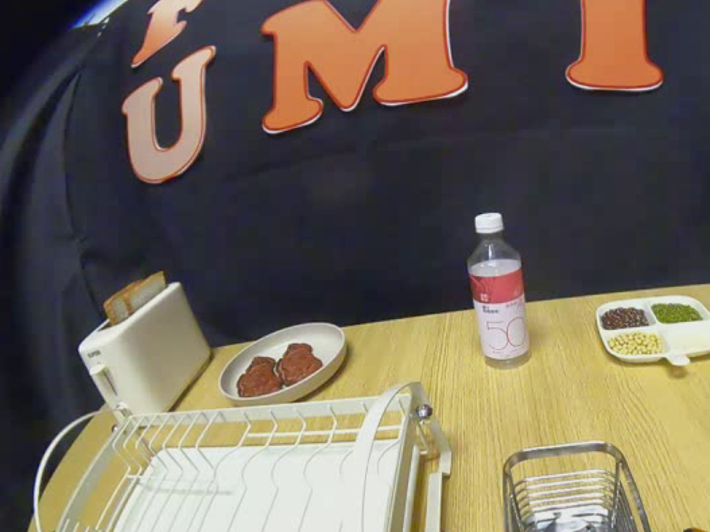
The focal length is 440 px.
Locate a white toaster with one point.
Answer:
(146, 353)

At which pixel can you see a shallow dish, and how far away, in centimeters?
[319, 342], 64.6 centimeters

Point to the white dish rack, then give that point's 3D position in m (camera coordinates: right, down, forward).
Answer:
[228,493], at (-0.153, 0.234, 0.381)

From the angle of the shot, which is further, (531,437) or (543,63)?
(543,63)

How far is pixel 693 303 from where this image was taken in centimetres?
45.1

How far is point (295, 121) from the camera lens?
71.4 centimetres

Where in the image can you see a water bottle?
(500,291)

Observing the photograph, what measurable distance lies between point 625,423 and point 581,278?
1.292 ft

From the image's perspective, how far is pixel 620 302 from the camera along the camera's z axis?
1.685ft

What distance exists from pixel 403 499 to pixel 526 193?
548 mm

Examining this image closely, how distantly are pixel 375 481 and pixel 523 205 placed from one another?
0.511 meters

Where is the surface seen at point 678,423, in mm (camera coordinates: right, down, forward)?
(276, 155, 284)

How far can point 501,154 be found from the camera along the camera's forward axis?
2.092 feet

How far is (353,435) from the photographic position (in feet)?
1.335

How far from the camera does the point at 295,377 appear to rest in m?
0.556

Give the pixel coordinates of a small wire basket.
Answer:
(629, 493)

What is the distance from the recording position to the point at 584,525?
201 mm

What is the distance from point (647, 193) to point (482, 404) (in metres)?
0.473

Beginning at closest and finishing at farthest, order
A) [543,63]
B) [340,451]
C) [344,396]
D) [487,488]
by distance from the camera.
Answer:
[487,488], [340,451], [344,396], [543,63]

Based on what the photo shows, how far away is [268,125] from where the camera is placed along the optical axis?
2.389ft

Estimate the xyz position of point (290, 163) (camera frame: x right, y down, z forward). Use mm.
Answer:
(-125, -199, 743)

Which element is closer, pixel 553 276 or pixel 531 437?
pixel 531 437
